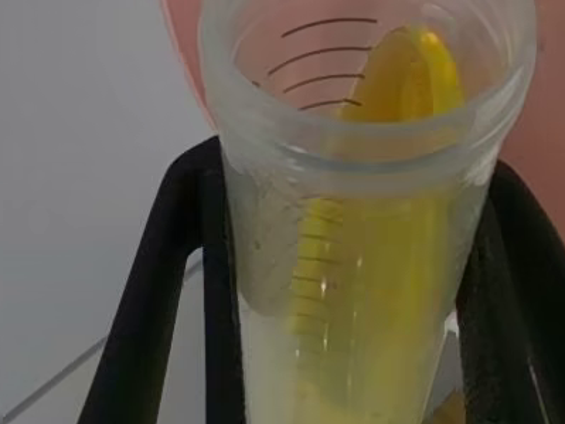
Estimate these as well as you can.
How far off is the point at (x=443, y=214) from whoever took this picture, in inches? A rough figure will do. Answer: 4 inches
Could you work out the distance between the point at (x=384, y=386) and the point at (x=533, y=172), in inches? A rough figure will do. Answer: 6 inches
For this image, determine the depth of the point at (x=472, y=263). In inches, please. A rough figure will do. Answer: 4 inches
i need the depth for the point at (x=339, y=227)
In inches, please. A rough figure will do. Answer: 4 inches
